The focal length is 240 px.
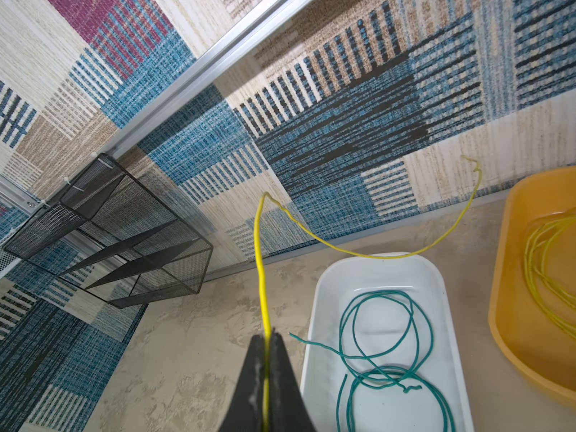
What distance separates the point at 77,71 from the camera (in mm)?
369

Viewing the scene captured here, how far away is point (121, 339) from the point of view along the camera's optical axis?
0.722m

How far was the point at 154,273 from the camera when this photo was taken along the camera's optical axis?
70.4cm

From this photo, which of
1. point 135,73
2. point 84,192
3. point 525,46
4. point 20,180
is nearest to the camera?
point 525,46

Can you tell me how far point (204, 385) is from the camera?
45.1cm

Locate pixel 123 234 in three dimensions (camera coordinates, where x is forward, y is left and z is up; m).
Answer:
(0.654, 0.472, -0.048)

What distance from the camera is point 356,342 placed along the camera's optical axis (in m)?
0.354

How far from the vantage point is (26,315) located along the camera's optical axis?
1.807 ft

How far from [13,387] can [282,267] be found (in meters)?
0.669

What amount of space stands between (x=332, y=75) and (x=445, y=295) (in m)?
0.302

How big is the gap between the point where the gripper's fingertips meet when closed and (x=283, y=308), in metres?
0.399

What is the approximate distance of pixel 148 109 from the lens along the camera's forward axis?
35.1 centimetres

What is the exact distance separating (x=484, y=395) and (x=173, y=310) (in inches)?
25.91

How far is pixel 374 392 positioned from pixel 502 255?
210 mm

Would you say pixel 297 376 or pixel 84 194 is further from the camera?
pixel 84 194

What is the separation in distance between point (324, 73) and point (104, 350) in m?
0.881

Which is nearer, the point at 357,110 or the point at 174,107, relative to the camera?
the point at 174,107

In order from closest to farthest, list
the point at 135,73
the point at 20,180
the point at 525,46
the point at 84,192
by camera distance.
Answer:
1. the point at 525,46
2. the point at 135,73
3. the point at 84,192
4. the point at 20,180

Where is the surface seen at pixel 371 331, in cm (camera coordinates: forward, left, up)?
(36.6, -11.8, -15.5)

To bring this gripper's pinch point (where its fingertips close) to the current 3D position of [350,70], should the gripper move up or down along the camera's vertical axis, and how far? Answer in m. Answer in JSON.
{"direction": "up", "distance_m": 0.242}

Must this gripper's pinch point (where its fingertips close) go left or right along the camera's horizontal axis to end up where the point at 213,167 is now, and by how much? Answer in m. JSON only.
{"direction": "left", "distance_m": 0.144}

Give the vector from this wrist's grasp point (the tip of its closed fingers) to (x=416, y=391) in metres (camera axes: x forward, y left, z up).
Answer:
(0.205, -0.157, -0.141)

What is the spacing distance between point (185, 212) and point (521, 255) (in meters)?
0.595

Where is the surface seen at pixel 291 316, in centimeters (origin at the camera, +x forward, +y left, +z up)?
(45.4, -0.3, -17.3)

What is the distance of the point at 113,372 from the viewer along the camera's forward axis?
68.1 cm

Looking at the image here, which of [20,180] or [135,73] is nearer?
[135,73]

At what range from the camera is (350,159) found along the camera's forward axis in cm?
43.9
